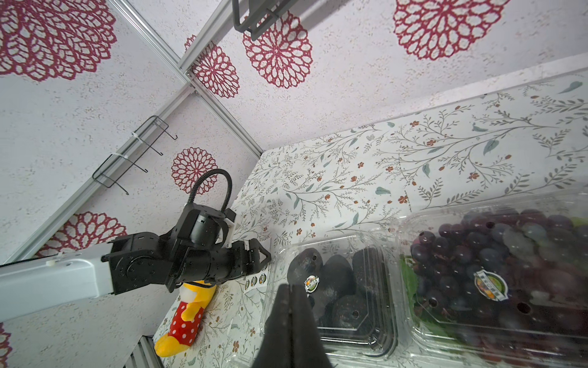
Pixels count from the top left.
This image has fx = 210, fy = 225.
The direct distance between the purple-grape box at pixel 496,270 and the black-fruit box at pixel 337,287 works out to 173 mm.
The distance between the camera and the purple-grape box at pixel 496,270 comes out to 199 mm.
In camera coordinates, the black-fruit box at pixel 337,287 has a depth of 289 mm.
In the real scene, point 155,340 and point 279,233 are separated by 492 mm, point to point.
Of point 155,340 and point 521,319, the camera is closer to point 521,319.
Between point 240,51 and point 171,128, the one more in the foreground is point 240,51.
